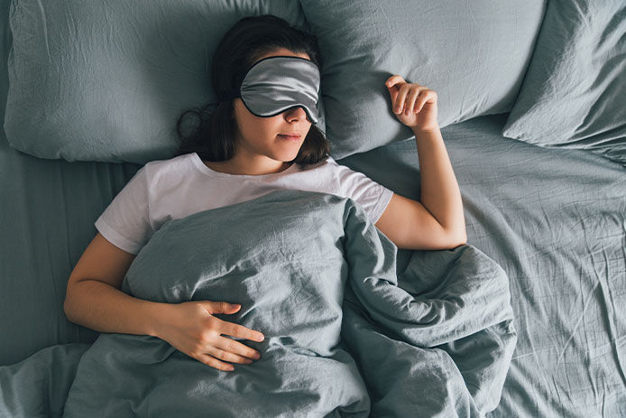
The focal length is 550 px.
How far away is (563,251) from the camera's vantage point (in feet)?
4.06

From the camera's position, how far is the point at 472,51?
1.13 m

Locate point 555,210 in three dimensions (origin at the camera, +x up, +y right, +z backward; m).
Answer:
(0.00, 0.56, -1.26)

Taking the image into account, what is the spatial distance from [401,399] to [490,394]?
19cm

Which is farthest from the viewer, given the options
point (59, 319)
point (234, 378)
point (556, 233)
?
point (556, 233)

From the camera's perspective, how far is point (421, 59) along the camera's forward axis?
3.67ft

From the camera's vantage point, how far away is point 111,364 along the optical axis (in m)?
0.92

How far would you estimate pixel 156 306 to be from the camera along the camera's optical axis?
3.01 feet

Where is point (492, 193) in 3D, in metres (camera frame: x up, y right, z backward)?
(0.04, 0.41, -1.25)

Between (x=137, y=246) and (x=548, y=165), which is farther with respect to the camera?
(x=548, y=165)

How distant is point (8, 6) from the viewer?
1.12m

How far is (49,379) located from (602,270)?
3.82 ft

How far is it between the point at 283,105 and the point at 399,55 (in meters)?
0.29

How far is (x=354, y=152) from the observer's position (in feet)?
3.92

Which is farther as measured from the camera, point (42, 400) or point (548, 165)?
point (548, 165)

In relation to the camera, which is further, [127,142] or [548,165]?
[548,165]

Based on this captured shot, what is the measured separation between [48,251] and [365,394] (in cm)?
68

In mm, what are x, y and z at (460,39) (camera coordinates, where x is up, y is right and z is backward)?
(348, 303, -1125)

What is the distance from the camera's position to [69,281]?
102 cm

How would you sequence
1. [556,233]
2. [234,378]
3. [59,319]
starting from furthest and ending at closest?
1. [556,233]
2. [59,319]
3. [234,378]

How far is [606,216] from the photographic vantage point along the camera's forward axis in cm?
128

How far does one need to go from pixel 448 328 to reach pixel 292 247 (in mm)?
319

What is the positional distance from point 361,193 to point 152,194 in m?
0.41
